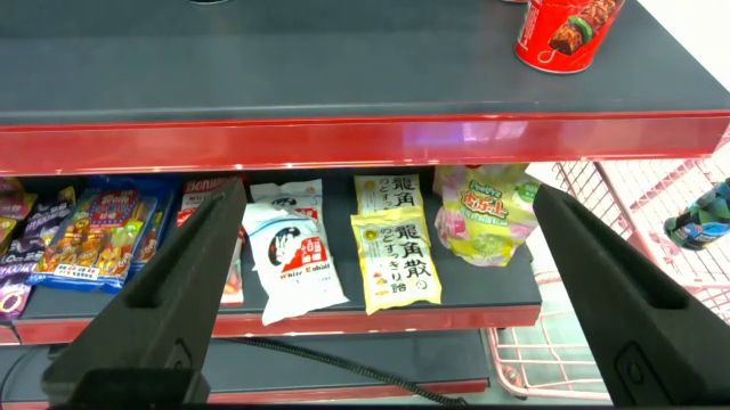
So how far away from us is point x=240, y=92 in this picture? (in cm) Digits only. 28.6
I need the actual distance from point x=132, y=361 to point x=240, y=92, not the on-screen one. (in cm) Digits only. 25.3
What distance is point x=291, y=235 from the camera at? (in cm) Digits only. 59.3
Estimate depth: point x=132, y=361. (in cm) Digits only. 6.7
Depth estimate for point x=128, y=259, please. (in cm) Digits only. 61.0
More than 90 centimeters between the camera and point x=272, y=273? no
Straight-line distance, point x=116, y=17 to point x=291, y=235? (in cm) Digits only. 34.5
From the viewpoint of this shot, is point x=660, y=354 under 10 centimeters away? yes
